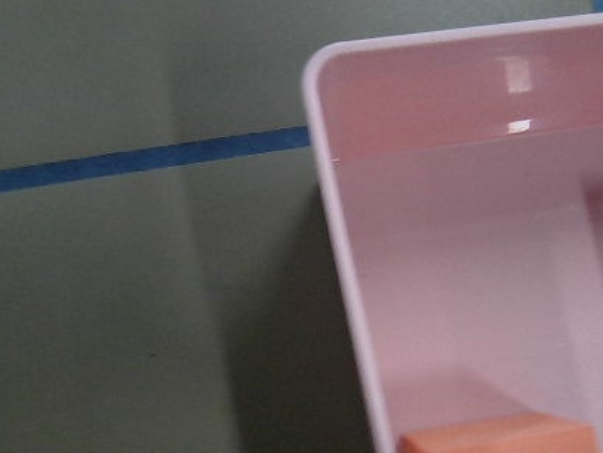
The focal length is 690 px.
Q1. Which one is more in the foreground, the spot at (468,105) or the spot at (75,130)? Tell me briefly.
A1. The spot at (468,105) is the nearer one.

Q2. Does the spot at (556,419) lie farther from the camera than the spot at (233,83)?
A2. No

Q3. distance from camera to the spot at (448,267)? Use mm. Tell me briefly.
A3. The camera is 313 mm from the spot at (448,267).

